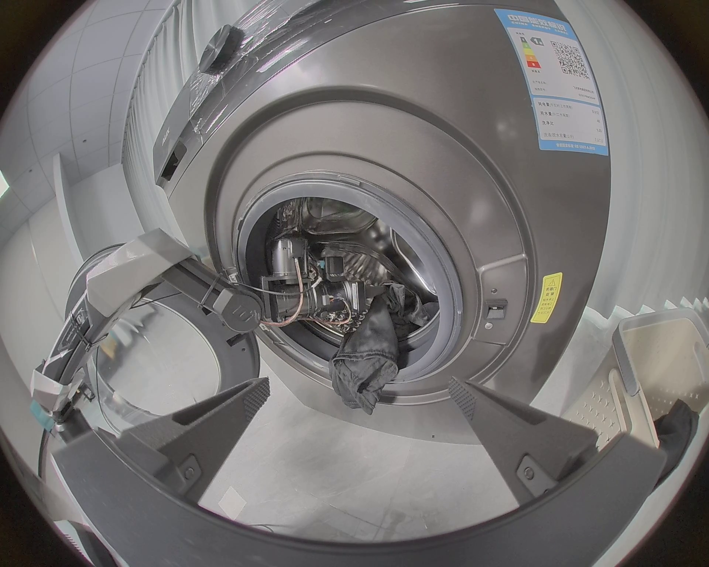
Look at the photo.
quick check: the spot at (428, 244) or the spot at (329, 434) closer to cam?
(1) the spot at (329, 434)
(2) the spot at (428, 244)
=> (2) the spot at (428, 244)
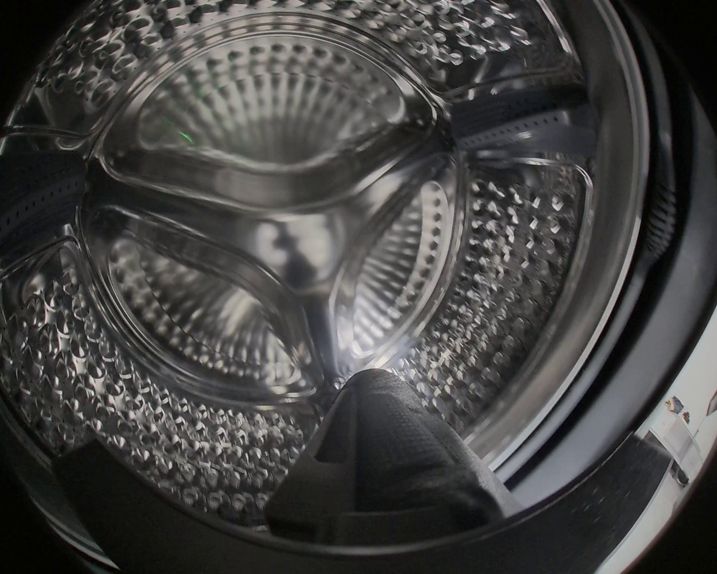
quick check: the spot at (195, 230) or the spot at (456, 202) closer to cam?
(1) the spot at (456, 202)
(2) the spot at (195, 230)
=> (2) the spot at (195, 230)
